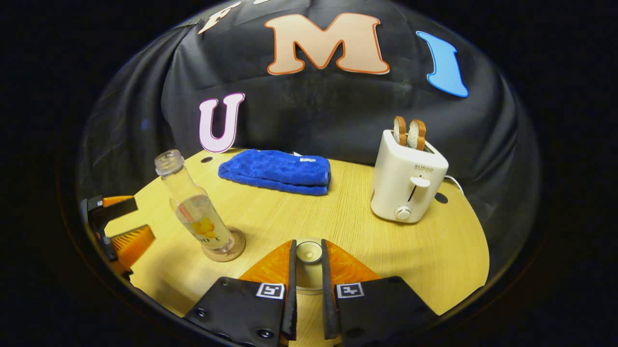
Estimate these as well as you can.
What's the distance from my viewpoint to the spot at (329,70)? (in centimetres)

about 37.1 cm

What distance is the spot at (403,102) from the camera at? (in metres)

about 0.358 m

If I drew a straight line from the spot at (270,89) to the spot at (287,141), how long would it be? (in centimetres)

about 24.7 cm

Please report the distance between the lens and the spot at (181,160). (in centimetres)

about 13.1 cm

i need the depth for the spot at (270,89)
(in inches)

about 18.6 in

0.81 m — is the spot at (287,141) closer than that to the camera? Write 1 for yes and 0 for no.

1

